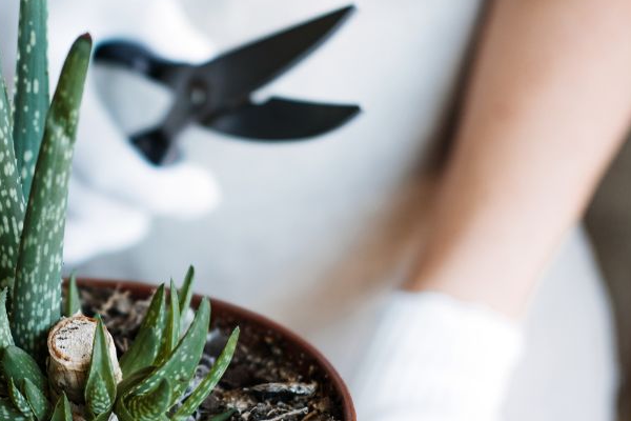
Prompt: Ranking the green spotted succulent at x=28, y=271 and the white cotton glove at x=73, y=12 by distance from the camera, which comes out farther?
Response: My answer is the white cotton glove.

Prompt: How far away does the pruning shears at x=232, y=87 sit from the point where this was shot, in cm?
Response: I'd say 78.4 centimetres.

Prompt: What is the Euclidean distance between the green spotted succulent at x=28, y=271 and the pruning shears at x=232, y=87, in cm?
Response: About 23.6 centimetres apart.

